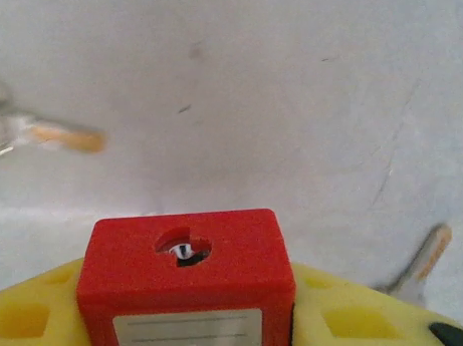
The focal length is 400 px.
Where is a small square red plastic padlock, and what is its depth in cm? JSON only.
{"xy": [189, 293], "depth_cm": 6.9}
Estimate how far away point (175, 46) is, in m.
0.115
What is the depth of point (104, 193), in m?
0.132
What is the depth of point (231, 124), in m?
0.125
